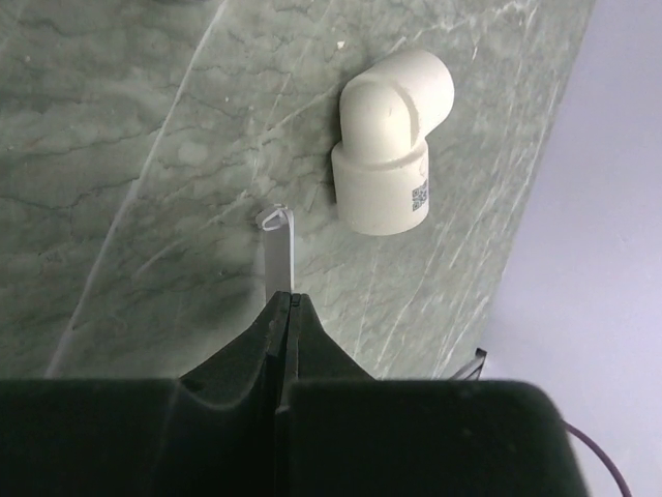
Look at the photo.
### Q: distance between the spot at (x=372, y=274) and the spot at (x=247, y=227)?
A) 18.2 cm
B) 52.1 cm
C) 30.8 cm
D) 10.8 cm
D)

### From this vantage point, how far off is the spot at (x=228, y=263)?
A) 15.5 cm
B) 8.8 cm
A)

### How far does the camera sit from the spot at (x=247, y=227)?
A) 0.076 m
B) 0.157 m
B)

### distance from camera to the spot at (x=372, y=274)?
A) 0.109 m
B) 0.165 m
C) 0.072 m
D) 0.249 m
D)

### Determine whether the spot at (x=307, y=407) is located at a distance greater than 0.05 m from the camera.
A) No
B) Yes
A)

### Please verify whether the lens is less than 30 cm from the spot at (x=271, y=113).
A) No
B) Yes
B)

